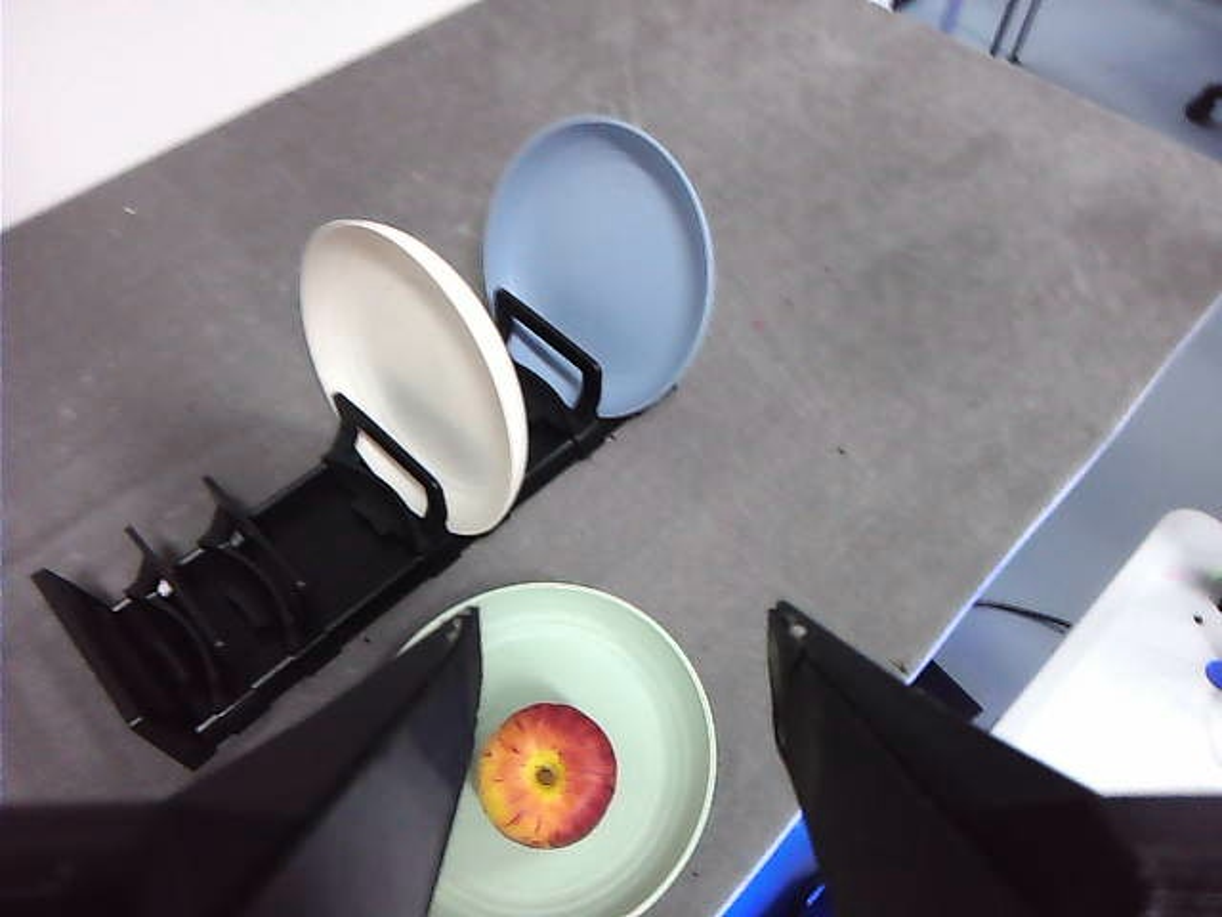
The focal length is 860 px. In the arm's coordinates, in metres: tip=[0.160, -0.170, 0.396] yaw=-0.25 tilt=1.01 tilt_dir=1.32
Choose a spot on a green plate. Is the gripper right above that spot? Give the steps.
Green plate: at (640, 669)
Where the gripper would land: below the image
Gap right in the image ≈ 0.010 m
Gap up in the image ≈ 0.159 m
Image right, in the arm's axes = (cos(yaw), sin(yaw)) = (cos(-0.25), sin(-0.25)) = (0.969, -0.247)
Image up, in the arm's axes = (-sin(yaw), cos(yaw)) = (0.247, 0.969)
Move = gap right × image right + gap up × image up = 0.010 × (0.969, -0.247) + 0.159 × (0.247, 0.969) = (0.049, 0.152) m
Target = tip + move = (0.160, -0.170) + (0.049, 0.152) = (0.209, -0.018) m
Distance to move = √(0.049² + 0.152²) = 0.160 m
Lined up (within 0.02 m)? 0.160 ≥ 0.02, so no
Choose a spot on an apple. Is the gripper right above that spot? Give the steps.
Apple: at (548, 774)
Where the gripper would land: below the image
Gap right in the image ≈ -0.038 m
Gap up in the image ≈ 0.079 m
Image right, in the arm's axes = (cos(yaw), sin(yaw)) = (cos(-0.25), sin(-0.25)) = (0.969, -0.247)
Image up, in the arm's axes = (-sin(yaw), cos(yaw)) = (0.247, 0.969)
Move = gap right × image right + gap up × image up = -0.038 × (0.969, -0.247) + 0.079 × (0.247, 0.969) = (-0.017, 0.086) m
Target = tip + move = (0.160, -0.170) + (-0.017, 0.086) = (0.143, -0.084) m
Distance to move = √((-0.017)² + 0.086²) = 0.088 m
Lined up (within 0.02 m)? 0.088 ≥ 0.02, so no
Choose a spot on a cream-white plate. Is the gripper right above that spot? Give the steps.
Cream-white plate: at (411, 373)
Where the gripper would land: below the image
Gap right in the image ≈ -0.134 m
Gap up in the image ≈ 0.320 m
Image right, in the arm's axes = (cos(yaw), sin(yaw)) = (cos(-0.25), sin(-0.25)) = (0.969, -0.247)
Image up, in the arm's axes = (-sin(yaw), cos(yaw)) = (0.247, 0.969)
Move = gap right × image right + gap up × image up = -0.134 × (0.969, -0.247) + 0.320 × (0.247, 0.969) = (-0.051, 0.343) m
Target = tip + move = (0.160, -0.170) + (-0.051, 0.343) = (0.109, 0.173) m
Distance to move = √((-0.051)² + 0.343²) = 0.347 m
Lined up (within 0.02 m)? 0.347 ≥ 0.02, so no
